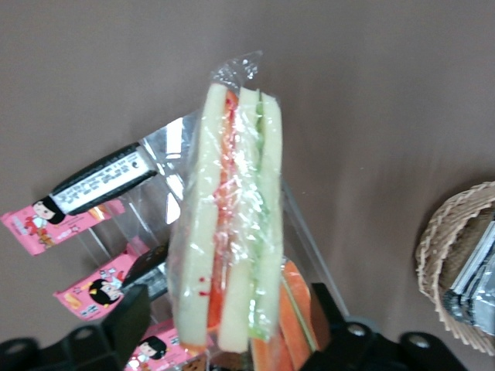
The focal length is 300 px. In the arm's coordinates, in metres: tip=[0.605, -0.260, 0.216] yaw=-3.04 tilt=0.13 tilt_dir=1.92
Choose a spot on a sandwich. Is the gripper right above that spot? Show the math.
Sandwich: at (233, 225)
Going straight down, the gripper lands at: (232, 288)
Error right in the picture ≈ 0.002 m
Error up in the picture ≈ 0.035 m
Picture right, in the arm's axes = (cos(yaw), sin(yaw)) = (cos(-3.04), sin(-3.04)) = (-0.995, -0.101)
Picture up, in the arm's axes = (-sin(yaw), cos(yaw)) = (0.101, -0.995)
Move = error right × picture right + error up × picture up = 0.002 × (-0.995, -0.101) + 0.035 × (0.101, -0.995) = (0.002, -0.035) m
New position = tip + move = (0.605, -0.260) + (0.002, -0.035) = (0.607, -0.295) m
Length of the move = √(0.002² + (-0.035)²) = 0.035 m
Lined up (within 0.02 m)? 0.035 ≥ 0.02, so no
